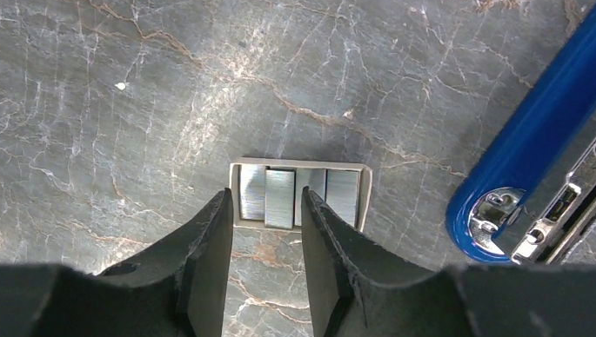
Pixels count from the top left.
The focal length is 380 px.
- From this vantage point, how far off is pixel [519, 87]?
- About 151 mm.
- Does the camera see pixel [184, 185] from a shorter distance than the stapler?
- No
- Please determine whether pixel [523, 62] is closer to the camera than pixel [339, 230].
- No
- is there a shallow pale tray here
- Yes
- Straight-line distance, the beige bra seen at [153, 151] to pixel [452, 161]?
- I don't see a beige bra.
